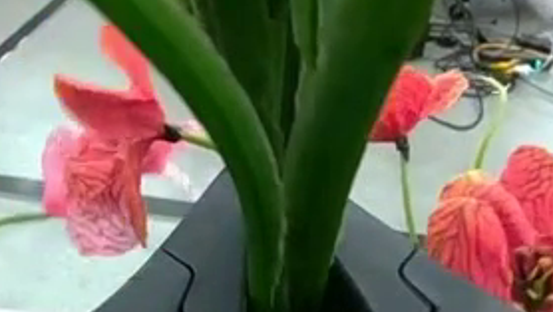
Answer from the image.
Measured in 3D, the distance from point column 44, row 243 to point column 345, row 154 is 169.9 centimetres.
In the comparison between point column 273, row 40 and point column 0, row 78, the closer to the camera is point column 273, row 40.
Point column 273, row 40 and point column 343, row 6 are 2.2 centimetres apart.
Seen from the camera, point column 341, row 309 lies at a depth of 7.3 centimetres.
